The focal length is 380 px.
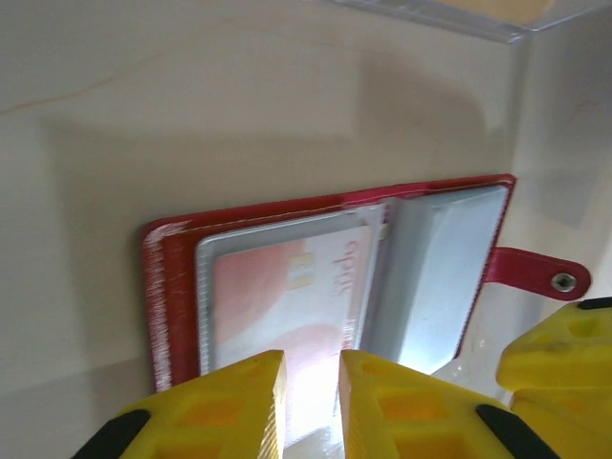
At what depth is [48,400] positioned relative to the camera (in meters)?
0.091

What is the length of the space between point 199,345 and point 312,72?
0.079m

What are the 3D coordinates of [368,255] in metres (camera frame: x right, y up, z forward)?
(0.021, -0.009, 0.127)

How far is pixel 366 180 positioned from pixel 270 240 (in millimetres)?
41

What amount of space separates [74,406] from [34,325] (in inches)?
1.09

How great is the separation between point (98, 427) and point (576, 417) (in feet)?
0.414

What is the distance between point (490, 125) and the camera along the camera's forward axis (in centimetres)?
15.1

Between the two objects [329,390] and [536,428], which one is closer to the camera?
[536,428]

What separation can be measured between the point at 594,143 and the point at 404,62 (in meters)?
0.173

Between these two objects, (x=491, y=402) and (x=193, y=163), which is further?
(x=193, y=163)

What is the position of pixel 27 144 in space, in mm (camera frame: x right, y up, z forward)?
(-52, 16, 70)

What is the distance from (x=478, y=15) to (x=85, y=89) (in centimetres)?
12.0

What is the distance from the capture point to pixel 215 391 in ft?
0.233

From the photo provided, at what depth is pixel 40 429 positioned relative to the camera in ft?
0.306

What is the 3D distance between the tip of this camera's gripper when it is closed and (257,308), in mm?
24

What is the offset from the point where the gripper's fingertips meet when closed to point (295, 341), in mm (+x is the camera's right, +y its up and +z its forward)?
(-5, -2, 29)

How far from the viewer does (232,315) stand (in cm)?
10.4

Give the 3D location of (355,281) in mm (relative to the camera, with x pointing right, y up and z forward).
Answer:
(17, -18, 128)

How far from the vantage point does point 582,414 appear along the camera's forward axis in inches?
3.71

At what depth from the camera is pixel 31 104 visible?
68mm

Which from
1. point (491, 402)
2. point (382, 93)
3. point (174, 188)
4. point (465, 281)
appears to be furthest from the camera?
point (465, 281)

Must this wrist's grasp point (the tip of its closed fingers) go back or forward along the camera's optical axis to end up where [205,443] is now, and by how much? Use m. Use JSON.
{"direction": "back", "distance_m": 0.035}

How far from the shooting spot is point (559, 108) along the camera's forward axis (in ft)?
0.583

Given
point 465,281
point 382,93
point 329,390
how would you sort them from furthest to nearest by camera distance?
point 465,281, point 329,390, point 382,93

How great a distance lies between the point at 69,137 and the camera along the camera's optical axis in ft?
0.240

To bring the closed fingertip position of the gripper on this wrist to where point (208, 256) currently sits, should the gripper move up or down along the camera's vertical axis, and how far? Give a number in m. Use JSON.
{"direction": "up", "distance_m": 0.028}
